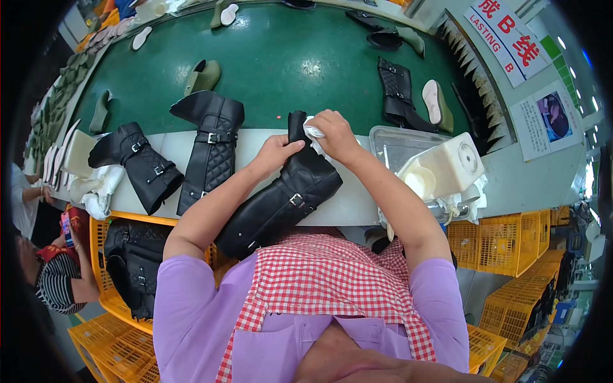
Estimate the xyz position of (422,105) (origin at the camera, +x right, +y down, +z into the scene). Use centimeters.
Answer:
(44.7, -35.1, 66.9)

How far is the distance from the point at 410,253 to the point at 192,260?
37.2cm

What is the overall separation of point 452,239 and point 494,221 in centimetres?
46.4

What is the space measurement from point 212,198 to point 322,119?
0.255 meters

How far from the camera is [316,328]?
189mm

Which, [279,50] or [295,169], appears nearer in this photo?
[295,169]

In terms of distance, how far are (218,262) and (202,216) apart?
35.8 cm

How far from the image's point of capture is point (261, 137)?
0.492m

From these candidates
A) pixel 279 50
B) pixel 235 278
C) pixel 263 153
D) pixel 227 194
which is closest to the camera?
pixel 235 278

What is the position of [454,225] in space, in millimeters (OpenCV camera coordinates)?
(1213, 309, 1361)

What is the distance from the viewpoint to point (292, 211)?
430mm

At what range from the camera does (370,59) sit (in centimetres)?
66.1

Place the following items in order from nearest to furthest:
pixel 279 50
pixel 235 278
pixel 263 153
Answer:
pixel 235 278, pixel 263 153, pixel 279 50

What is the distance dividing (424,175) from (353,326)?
42.6cm

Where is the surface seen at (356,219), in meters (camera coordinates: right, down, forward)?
(0.109, 0.077, 0.496)

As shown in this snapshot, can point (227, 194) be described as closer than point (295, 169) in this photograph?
Yes

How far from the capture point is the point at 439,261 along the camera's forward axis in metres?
0.255

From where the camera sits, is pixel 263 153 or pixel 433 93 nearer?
pixel 263 153

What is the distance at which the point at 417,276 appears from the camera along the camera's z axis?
26.6cm

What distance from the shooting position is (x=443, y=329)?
0.169m

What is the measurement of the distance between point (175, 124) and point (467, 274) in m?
2.539

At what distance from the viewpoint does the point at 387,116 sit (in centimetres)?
60.8

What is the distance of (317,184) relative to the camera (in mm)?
409
